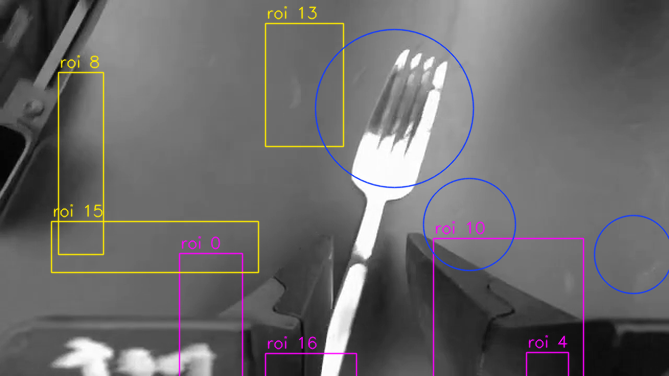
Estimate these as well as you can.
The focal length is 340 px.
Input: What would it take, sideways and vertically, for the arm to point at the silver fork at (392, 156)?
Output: right 1.3 cm / up 1.9 cm
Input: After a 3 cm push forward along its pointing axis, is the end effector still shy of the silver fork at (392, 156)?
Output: yes
